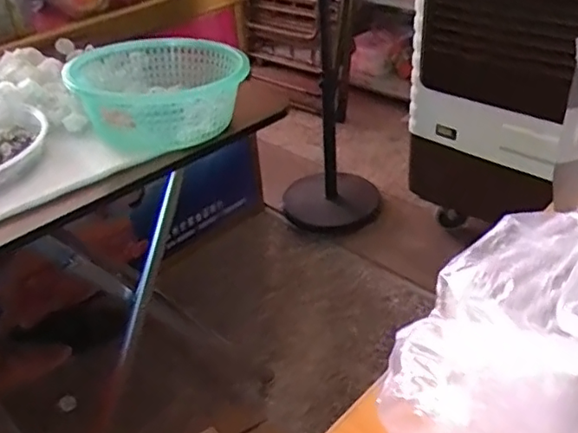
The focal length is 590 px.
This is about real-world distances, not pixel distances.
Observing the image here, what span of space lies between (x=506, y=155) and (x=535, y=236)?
110.8 centimetres

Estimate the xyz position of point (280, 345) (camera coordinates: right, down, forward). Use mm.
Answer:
(-21, 313, 1436)

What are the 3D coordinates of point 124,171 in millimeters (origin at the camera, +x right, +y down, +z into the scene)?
(-209, -58, 756)

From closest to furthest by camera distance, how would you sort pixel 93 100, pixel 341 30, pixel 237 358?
pixel 93 100
pixel 237 358
pixel 341 30

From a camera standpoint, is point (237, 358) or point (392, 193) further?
point (392, 193)

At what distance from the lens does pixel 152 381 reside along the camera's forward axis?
1.325 m

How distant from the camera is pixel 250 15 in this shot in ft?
7.695

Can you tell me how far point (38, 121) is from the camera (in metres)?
0.825

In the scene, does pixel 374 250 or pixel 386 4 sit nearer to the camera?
pixel 374 250

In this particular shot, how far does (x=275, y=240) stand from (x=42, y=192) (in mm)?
1006

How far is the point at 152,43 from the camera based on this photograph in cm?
88.6

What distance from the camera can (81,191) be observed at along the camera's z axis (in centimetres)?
73.8

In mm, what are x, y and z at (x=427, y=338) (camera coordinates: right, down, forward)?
(77, 68, 332)

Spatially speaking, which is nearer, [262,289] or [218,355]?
[218,355]

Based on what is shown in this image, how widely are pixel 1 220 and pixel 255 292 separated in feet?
3.059

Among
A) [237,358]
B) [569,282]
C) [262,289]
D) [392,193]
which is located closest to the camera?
[569,282]

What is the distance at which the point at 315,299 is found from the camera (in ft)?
5.055

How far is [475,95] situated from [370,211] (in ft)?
1.577

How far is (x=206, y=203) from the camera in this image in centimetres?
160.0

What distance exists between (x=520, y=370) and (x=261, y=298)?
4.260 ft

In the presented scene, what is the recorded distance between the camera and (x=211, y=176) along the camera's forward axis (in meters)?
1.514

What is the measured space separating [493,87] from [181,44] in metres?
0.831

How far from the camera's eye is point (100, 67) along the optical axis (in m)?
0.857
